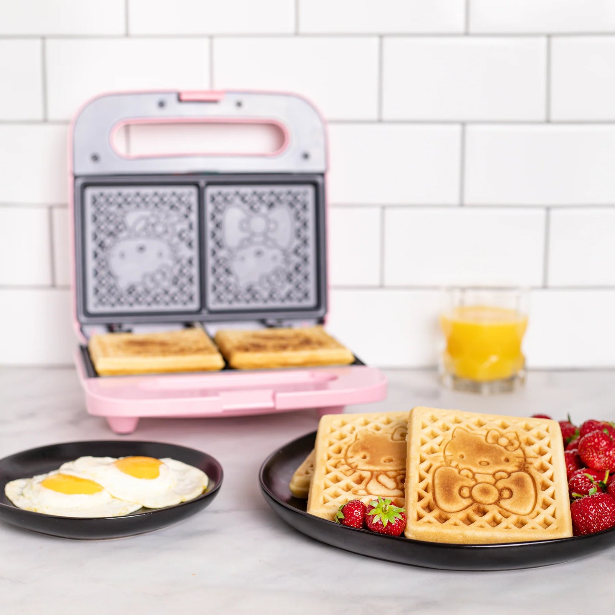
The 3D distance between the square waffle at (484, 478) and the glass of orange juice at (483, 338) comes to 34.9 cm.
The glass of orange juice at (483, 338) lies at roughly 108.0 cm from the camera.
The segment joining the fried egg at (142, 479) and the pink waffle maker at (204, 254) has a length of 39.1 cm.
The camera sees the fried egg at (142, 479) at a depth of 77.1 cm.
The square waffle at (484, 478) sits 74.3 cm from the camera.
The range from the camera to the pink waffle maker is 112.6 cm.
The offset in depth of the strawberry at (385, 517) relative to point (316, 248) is -41.6 cm.
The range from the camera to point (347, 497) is 74.2 cm.
